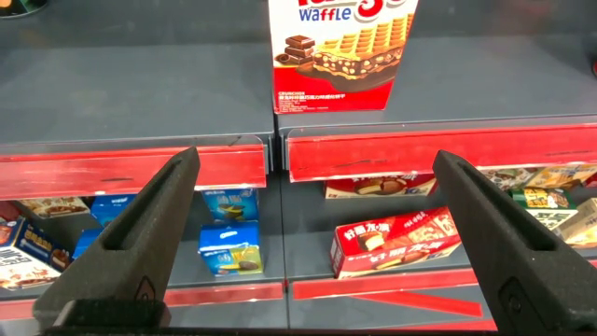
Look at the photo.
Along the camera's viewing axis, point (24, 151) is 25cm out.
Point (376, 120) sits 26cm from the camera.
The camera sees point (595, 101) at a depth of 27cm.
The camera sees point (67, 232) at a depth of 59cm.
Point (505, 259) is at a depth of 8cm.
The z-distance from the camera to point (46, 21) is 35cm.
